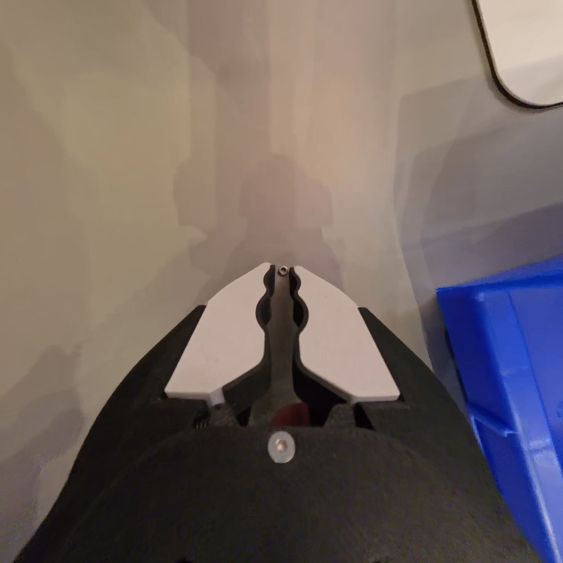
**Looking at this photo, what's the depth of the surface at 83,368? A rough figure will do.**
It's about 15cm away.

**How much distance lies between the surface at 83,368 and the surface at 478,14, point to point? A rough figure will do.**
Just about 33cm.

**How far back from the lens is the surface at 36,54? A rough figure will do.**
Roughly 15cm.

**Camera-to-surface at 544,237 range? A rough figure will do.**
15cm.

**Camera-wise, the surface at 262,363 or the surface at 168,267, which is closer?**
That would be the surface at 262,363.

